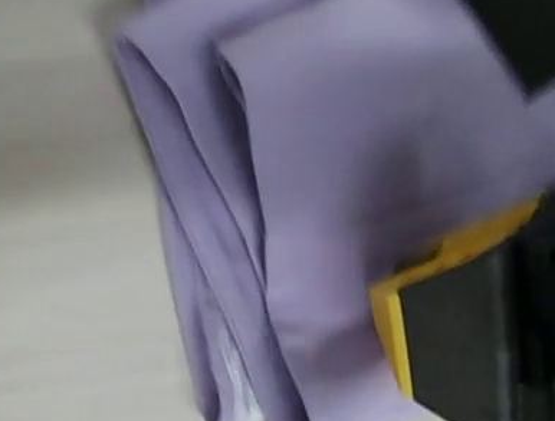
Input: Tell me the distance from the viewpoint to the point at column 120, row 42. Answer in cm.
Output: 19.0 centimeters
Input: What is the direct line distance between the point at column 150, row 385 and the point at column 381, row 7? Answer in cm.
Output: 16.2 centimeters
Input: Which object has the greater depth, the point at column 552, row 371 or the point at column 141, row 415?
Output: the point at column 141, row 415
Input: Say the depth of the point at column 104, row 252. Answer in cm.
Output: 19.0 centimeters
